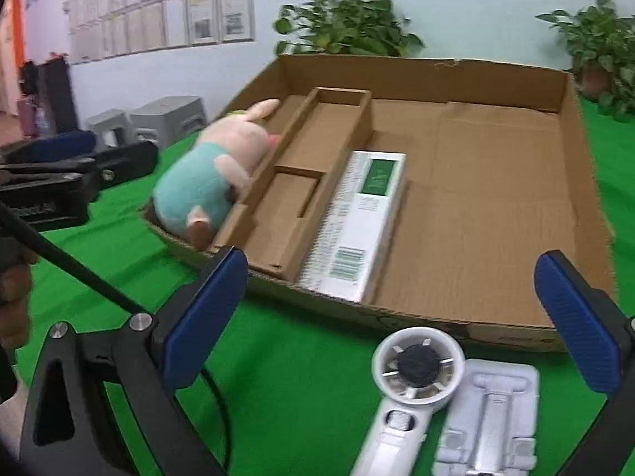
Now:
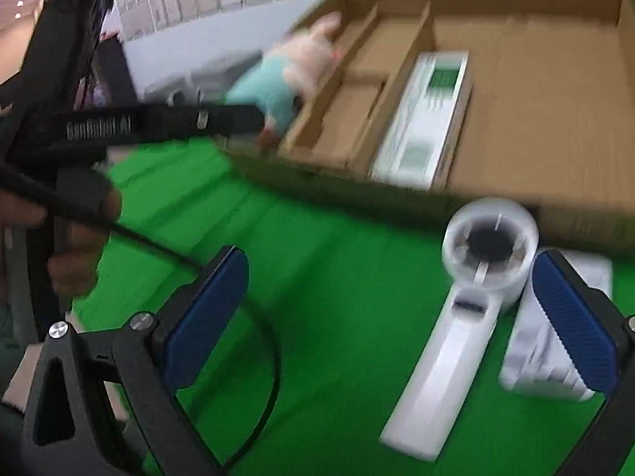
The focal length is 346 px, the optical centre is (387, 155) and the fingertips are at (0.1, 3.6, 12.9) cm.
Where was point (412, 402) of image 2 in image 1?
out of view
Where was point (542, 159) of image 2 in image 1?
[474, 265]
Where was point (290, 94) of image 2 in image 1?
[224, 184]
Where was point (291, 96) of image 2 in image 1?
[226, 186]
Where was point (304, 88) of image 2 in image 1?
[238, 177]
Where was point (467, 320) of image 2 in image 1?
[399, 431]
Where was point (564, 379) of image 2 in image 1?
[494, 474]
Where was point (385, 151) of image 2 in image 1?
[317, 254]
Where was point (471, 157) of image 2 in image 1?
[403, 264]
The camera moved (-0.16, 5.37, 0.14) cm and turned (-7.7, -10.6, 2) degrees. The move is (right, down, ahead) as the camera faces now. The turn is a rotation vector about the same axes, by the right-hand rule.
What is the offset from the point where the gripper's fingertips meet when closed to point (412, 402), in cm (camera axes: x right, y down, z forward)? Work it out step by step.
In image 1: out of view, so can't triangulate
Depth ~ 15.5 cm
Right of the camera ~ 1.3 cm
Down from the camera ~ 13.6 cm
Offset = (right, down, depth) - fingertips = (1.3, 13.6, 15.5) - (0.1, 3.6, 12.9) = (1.2, 10.0, 2.6) cm
Would closing now pinch that exact spot? no
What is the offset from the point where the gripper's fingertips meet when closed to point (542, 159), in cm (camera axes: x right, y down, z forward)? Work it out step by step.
In image 1: (474, 265)
Lens distortion: too large to triangulate
Depth ~ 30.0 cm
Right of the camera ~ 14.4 cm
Down from the camera ~ 0.4 cm
Offset = (right, down, depth) - fingertips = (14.4, 0.4, 30.0) - (0.1, 3.6, 12.9) = (14.3, -3.2, 17.1) cm
Would closing now pinch that exact spot? no
